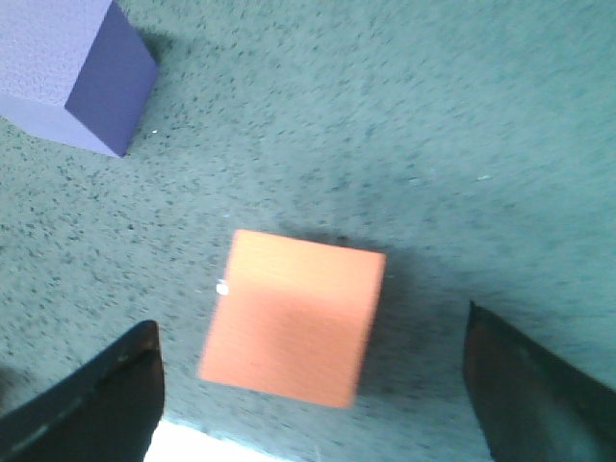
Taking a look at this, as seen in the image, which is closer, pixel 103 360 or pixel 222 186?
pixel 103 360

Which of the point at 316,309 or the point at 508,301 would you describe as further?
the point at 508,301

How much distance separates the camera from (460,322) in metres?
0.234

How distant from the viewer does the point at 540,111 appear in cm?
26.0

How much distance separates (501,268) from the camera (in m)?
0.239

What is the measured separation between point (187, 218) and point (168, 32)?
0.388ft

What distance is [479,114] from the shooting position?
0.859 ft

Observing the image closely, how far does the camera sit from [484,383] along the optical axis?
10.3 cm

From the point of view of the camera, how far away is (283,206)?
256mm

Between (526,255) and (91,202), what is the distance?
231mm

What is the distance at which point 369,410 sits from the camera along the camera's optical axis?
8.92 inches

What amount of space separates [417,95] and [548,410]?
0.706 ft

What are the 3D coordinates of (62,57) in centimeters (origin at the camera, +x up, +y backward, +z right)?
(7.4, -21.6, -11.0)

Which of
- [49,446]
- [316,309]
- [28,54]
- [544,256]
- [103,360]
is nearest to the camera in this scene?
[49,446]

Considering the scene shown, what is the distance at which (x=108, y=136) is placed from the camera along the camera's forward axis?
248 millimetres

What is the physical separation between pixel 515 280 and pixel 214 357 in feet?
0.499

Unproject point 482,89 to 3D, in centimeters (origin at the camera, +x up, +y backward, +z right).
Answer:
(7.3, -26.6, 9.9)

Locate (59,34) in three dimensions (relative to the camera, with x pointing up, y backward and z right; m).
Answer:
(0.085, -0.220, -0.113)

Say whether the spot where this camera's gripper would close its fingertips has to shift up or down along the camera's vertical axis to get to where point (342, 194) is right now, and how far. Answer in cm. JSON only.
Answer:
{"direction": "up", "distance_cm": 4.5}

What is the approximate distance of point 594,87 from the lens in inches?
10.29

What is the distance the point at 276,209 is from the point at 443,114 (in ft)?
0.348

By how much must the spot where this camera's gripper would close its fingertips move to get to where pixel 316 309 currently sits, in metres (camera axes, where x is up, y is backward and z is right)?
(-0.002, -0.063, 0.001)

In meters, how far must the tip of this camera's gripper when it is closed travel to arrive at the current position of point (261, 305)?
0.068

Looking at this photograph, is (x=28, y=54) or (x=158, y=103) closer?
(x=28, y=54)

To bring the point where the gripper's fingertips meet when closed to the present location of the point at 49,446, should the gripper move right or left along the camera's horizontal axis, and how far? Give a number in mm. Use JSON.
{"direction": "left", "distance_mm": 39}

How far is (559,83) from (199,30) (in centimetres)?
20.9

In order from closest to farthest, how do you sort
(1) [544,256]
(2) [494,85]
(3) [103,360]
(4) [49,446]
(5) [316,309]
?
(4) [49,446], (3) [103,360], (5) [316,309], (1) [544,256], (2) [494,85]
